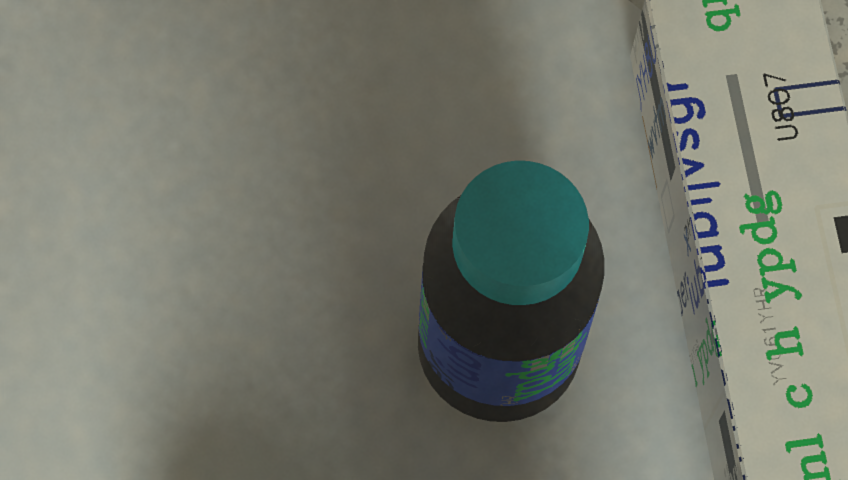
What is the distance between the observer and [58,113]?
59.5 centimetres

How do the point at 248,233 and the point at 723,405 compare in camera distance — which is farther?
the point at 248,233

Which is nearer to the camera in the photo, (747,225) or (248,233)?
(747,225)

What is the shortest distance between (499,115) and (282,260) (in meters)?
0.071

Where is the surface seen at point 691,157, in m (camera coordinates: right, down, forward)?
(0.067, -0.021, 0.555)

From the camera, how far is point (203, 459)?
56.2 centimetres

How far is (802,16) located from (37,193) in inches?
8.09

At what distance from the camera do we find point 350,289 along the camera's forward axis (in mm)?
579

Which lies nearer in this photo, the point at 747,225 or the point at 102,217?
the point at 747,225

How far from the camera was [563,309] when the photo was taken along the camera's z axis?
0.507 metres

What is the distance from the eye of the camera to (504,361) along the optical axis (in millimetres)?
519

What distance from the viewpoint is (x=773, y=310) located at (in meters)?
0.541

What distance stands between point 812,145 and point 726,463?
3.27 inches

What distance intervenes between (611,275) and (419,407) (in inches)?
2.45

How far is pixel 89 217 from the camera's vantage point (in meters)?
0.584

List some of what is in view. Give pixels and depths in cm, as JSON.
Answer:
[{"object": "bottle", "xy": [509, 292], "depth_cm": 49.3}]

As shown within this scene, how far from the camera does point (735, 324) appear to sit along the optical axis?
1.770ft

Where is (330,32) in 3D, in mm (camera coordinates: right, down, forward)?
(-26, -57, 605)
